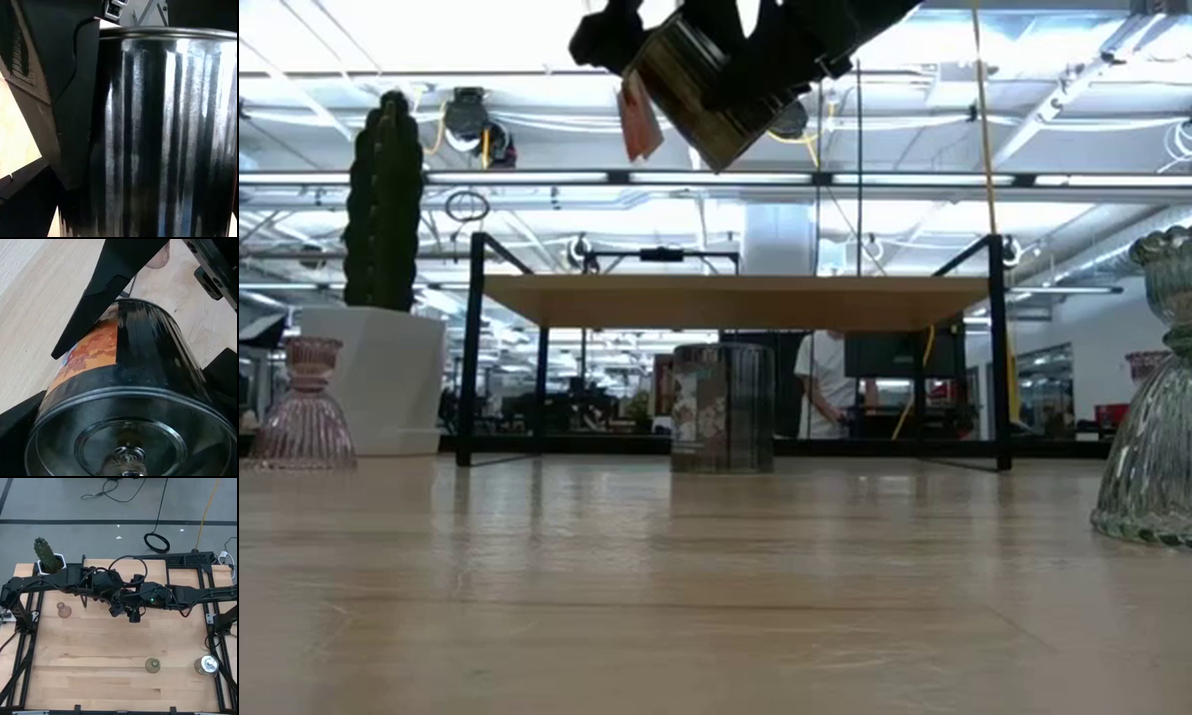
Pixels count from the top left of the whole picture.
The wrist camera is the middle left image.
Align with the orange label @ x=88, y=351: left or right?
Left.
